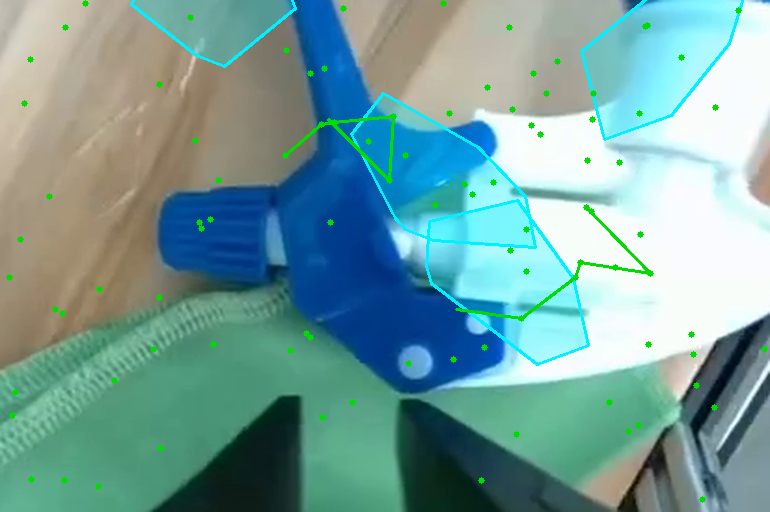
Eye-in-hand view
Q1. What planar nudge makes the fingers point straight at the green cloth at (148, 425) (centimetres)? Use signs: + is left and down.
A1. 3.9, 0.4

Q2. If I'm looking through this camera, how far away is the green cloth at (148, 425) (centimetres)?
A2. 11.6

